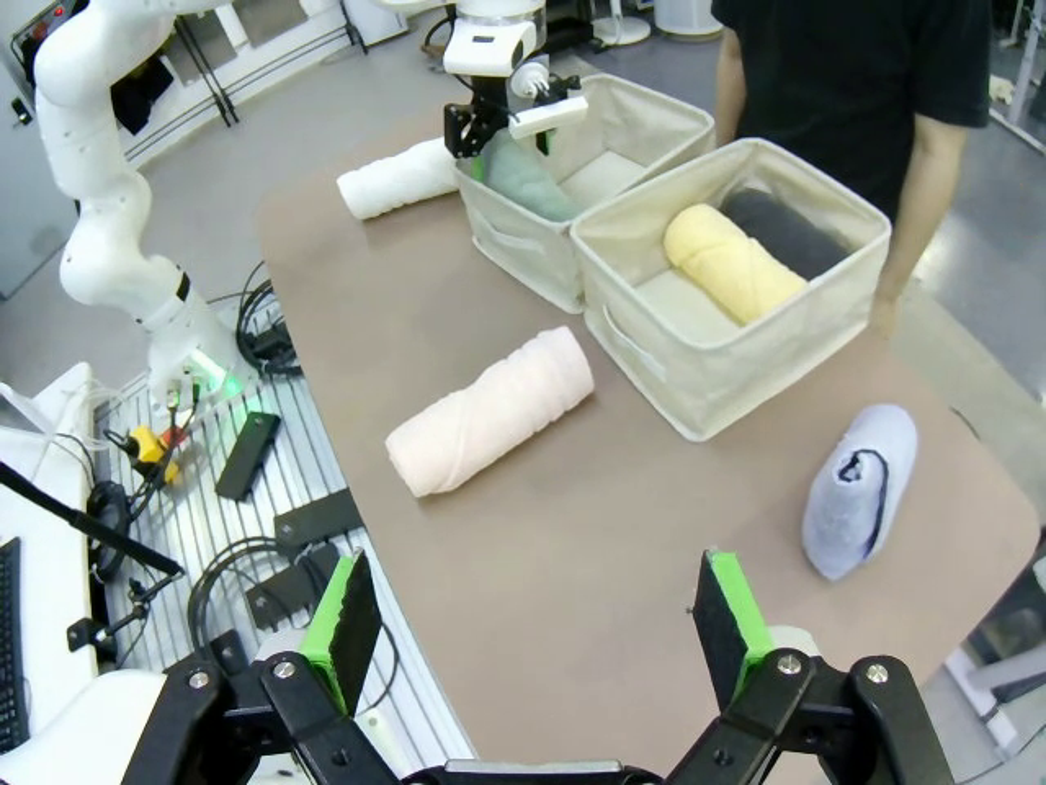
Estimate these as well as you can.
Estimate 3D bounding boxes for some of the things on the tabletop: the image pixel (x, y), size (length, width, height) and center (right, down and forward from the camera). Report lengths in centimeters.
white rolled towel: [855, 497], [18.6, 7.7, 18.9], [29.7, 5.6, 43.3] cm
beige fabric storage bin: [703, 372], [30.8, 23.9, 14.5], [22.5, -12.7, 59.9] cm
white rolled towel: [440, 448], [21.4, 6.5, 7.5], [-2.5, 3.1, 59.7] cm

